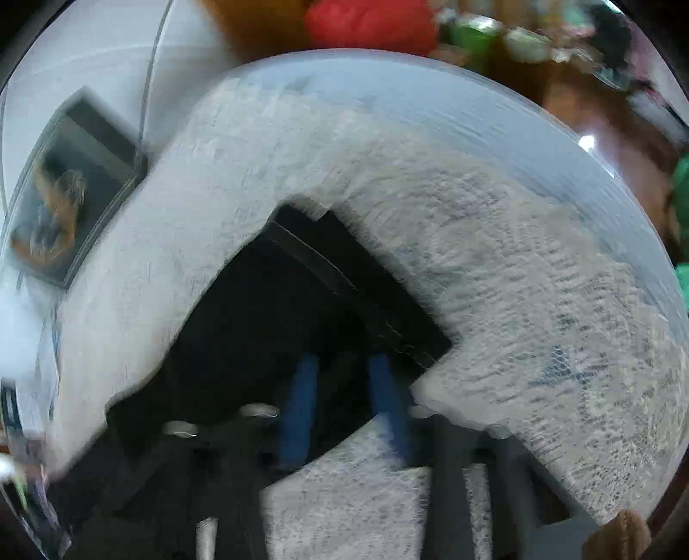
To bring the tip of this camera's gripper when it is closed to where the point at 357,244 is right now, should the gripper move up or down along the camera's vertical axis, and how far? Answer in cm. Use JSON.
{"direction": "up", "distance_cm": 6.3}

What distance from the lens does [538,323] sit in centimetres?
10.8

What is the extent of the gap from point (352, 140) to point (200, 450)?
20.6cm

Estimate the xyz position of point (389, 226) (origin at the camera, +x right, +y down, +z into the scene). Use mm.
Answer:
(27, -37, 148)

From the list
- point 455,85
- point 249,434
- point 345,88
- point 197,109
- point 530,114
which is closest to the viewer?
point 249,434

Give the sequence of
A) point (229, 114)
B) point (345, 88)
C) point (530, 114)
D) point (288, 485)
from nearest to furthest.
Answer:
point (288, 485)
point (530, 114)
point (345, 88)
point (229, 114)

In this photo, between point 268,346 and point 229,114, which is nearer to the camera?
point 268,346

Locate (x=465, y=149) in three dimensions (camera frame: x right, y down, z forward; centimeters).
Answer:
(8.4, -9.6, 14.9)

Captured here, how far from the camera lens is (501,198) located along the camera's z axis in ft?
0.435

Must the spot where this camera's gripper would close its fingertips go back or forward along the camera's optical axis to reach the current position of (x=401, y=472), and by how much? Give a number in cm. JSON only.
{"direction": "back", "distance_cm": 2.2}

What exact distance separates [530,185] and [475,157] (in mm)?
42

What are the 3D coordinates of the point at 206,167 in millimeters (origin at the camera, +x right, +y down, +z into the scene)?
(-142, -128, 231)

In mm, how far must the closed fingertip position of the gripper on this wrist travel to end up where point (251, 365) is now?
57

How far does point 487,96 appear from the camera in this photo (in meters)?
0.158

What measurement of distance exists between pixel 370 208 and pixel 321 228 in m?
0.032

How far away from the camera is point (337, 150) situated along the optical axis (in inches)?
7.06

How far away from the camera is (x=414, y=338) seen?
12.6 cm

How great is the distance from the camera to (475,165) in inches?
5.65

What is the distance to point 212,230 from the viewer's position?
194mm

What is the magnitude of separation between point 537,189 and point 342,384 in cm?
16.7

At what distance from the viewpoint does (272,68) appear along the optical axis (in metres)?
0.280

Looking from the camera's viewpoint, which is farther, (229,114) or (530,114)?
(229,114)

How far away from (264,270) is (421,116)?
165 mm

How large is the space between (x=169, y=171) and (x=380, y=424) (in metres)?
0.358

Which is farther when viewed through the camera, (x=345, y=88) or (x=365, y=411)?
(x=345, y=88)

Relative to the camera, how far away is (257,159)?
0.673ft

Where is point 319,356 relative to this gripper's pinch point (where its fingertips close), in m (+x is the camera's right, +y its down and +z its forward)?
(-0.013, -0.002, 0.004)
